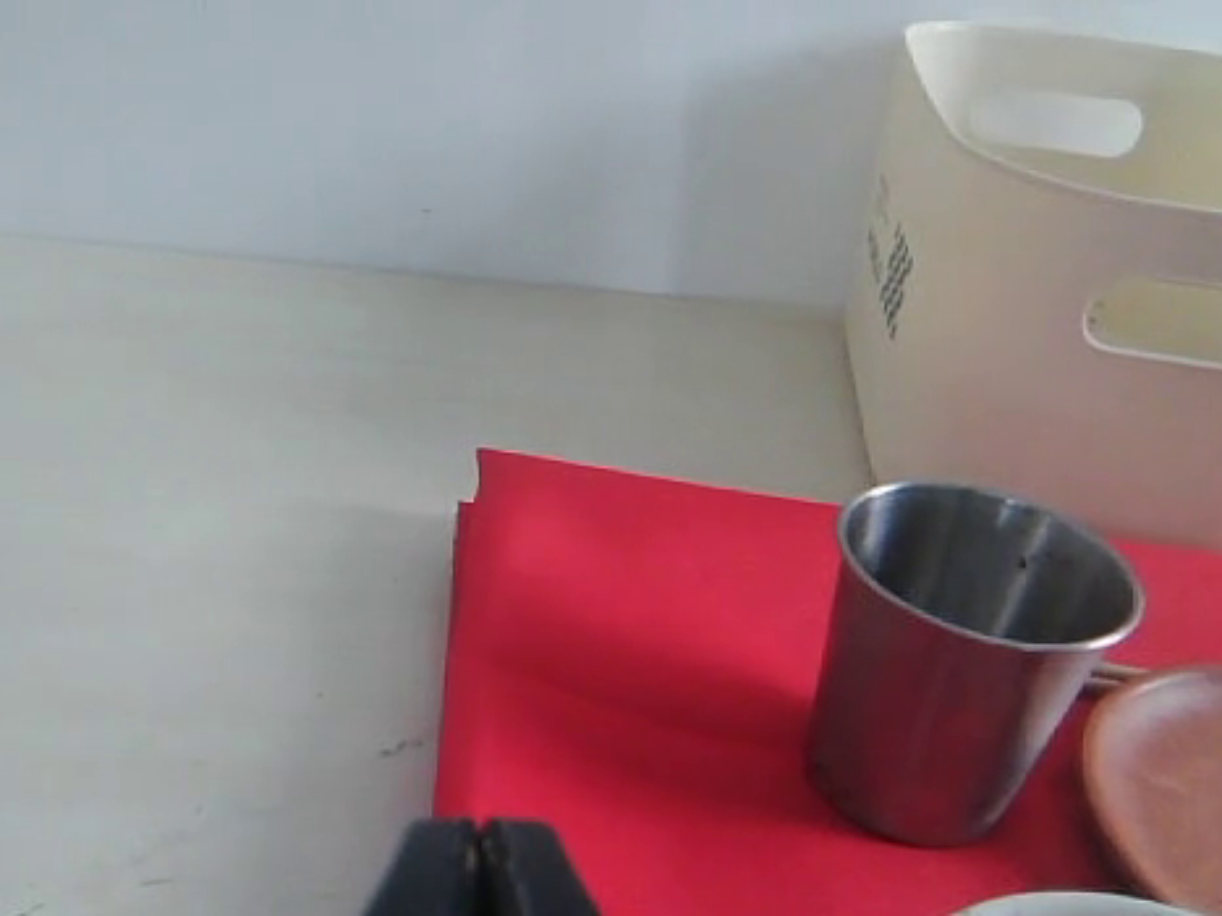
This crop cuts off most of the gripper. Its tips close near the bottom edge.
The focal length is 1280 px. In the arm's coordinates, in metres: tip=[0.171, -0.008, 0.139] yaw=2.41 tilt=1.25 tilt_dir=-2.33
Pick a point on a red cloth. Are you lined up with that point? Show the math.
Red cloth: pixel (639, 681)
Where the gripper would land if it went straight down: below the picture
Error right in the picture ≈ 0.063 m
Error up in the picture ≈ 0.215 m
Picture right, in the arm's axes = (cos(yaw), sin(yaw)) = (cos(2.41), sin(2.41)) = (-0.744, 0.668)
Picture up, in the arm's axes = (-sin(yaw), cos(yaw)) = (-0.668, -0.744)
Move = error right * picture right + error up * picture up = 0.063 * (-0.744, 0.668) + 0.215 * (-0.668, -0.744) = (-0.190, -0.118) m
New position = tip + move = (0.171, -0.008) + (-0.190, -0.118) = (-0.019, -0.126) m
Distance to move = sqrt((-0.190)^2 + (-0.118)^2) = 0.224 m
Lined up (within 0.02 m)? 0.224 >= 0.02, so no
